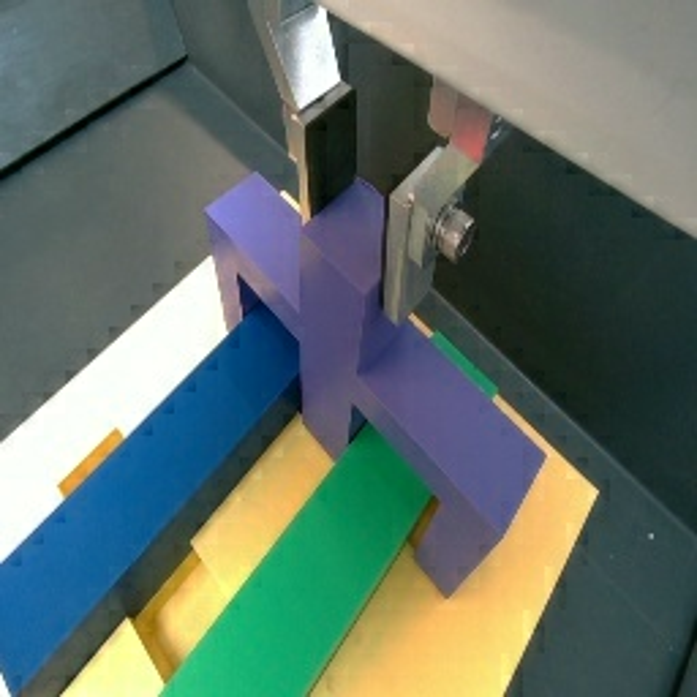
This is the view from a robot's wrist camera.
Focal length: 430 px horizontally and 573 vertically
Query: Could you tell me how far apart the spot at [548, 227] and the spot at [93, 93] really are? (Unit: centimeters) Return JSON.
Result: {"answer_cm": 40.1}
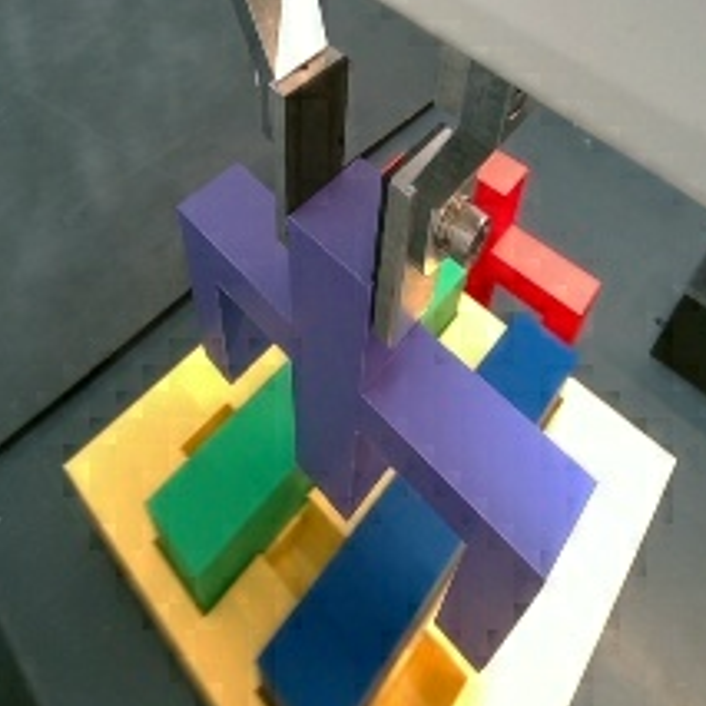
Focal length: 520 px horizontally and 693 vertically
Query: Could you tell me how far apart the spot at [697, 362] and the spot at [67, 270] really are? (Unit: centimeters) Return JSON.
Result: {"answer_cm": 43.8}
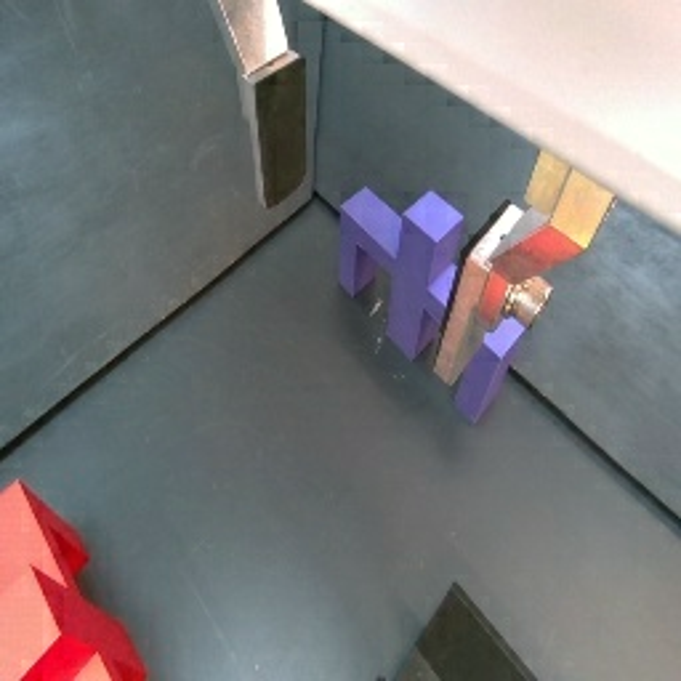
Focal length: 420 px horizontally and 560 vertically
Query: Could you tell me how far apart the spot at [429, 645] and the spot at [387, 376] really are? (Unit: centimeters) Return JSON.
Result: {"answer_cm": 15.3}
